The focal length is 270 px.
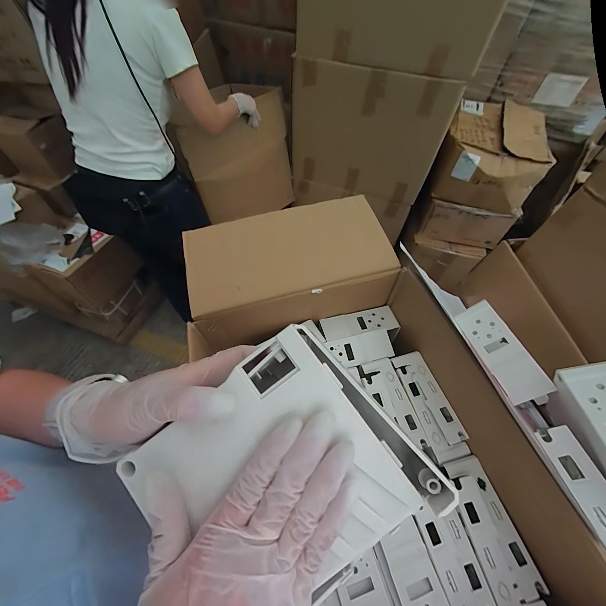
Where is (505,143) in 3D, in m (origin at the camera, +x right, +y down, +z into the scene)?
(0.737, -0.580, 0.985)

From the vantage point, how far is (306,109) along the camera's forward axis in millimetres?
1078

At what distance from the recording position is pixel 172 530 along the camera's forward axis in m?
0.152

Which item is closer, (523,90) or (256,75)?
(523,90)

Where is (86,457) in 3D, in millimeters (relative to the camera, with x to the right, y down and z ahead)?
(-161, 115, 202)

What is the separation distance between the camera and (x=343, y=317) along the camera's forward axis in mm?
523

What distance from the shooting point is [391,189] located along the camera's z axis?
1165 millimetres

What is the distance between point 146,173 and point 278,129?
642mm

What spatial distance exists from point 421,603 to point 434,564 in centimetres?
4.0

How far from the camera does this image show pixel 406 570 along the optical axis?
32.0 cm

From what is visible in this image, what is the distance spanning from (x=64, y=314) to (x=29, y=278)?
0.405 meters

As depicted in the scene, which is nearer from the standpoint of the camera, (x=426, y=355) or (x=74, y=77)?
(x=426, y=355)

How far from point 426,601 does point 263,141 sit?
1.302 meters

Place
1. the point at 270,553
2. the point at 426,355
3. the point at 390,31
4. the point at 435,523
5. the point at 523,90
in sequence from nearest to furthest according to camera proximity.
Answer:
1. the point at 270,553
2. the point at 435,523
3. the point at 426,355
4. the point at 390,31
5. the point at 523,90

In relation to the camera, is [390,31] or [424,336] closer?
[424,336]

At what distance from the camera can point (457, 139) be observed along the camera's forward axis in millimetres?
1008

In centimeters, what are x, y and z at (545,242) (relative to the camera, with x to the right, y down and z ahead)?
(40.7, -10.3, 45.5)

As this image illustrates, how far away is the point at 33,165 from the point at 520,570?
5.651ft

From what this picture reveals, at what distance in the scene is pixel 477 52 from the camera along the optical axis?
78.1 centimetres

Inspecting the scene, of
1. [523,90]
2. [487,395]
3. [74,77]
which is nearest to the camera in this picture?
[487,395]

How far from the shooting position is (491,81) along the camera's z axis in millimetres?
1114

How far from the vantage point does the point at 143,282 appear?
1.381m

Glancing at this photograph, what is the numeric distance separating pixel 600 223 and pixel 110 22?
3.072ft
